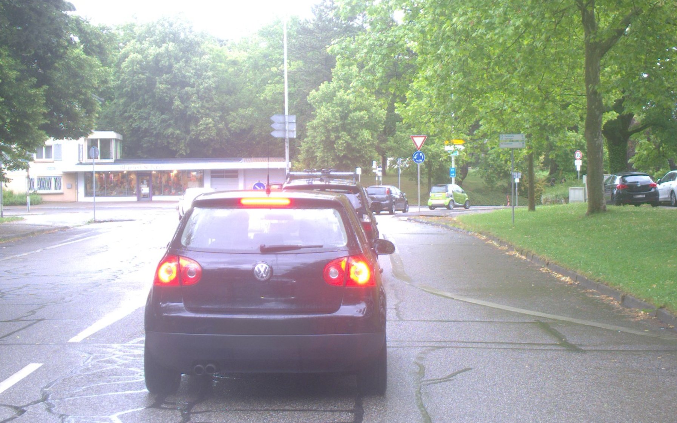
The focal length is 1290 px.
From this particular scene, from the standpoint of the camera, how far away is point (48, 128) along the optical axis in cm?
4733

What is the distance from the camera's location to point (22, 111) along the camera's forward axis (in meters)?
46.9

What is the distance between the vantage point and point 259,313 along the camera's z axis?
8606 millimetres

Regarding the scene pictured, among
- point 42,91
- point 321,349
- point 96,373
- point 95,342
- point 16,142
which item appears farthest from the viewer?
point 16,142

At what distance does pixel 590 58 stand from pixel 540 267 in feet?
73.6

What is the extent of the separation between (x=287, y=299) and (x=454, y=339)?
4.52m

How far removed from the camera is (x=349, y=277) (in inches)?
338

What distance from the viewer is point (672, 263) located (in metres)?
20.8

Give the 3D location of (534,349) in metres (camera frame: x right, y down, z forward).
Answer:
(1.86, 1.30, 12.32)

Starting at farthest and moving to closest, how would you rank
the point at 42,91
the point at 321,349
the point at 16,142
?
1. the point at 16,142
2. the point at 42,91
3. the point at 321,349

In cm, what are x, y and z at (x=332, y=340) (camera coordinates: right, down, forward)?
(-4, 85, 858)

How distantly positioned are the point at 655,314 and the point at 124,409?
856 cm

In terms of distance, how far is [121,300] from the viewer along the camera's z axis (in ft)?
55.9

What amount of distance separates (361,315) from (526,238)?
24.8 meters

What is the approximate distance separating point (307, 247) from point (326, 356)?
2.41 feet

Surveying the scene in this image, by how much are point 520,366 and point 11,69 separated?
3545 cm

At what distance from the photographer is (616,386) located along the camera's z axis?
10.0 meters

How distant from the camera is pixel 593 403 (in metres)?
9.22

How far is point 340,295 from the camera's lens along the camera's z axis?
8.63 meters

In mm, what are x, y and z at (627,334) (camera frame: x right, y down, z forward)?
(3052, 1285, 13668)

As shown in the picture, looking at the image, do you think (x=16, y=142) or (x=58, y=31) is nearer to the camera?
(x=58, y=31)

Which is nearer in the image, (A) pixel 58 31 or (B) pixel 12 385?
(B) pixel 12 385

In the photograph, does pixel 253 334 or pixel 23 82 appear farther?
pixel 23 82
